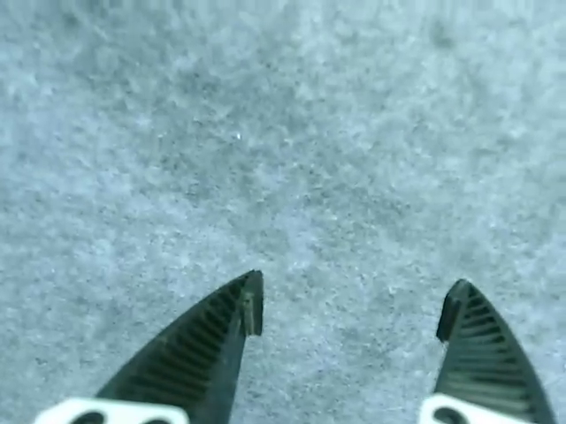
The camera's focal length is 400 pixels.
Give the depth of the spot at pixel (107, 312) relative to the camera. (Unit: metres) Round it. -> About 0.15 metres
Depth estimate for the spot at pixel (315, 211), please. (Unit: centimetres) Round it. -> About 14 centimetres
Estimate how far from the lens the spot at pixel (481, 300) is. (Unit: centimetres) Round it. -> About 11 centimetres
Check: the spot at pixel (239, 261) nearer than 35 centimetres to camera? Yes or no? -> Yes
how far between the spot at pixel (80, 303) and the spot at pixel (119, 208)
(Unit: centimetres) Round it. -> About 4 centimetres
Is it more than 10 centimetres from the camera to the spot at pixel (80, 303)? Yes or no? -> Yes
